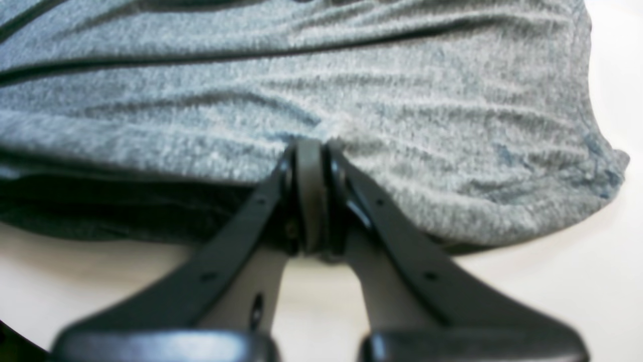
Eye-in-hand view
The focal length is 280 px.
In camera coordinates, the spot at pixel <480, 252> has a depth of 7.2 inches.
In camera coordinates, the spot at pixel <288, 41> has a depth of 8.2 inches.
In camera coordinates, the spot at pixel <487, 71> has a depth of 8.3 inches.
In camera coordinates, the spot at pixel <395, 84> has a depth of 8.0 inches.
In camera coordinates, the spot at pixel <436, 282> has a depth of 2.2 inches.
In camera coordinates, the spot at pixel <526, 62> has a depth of 8.4 inches.
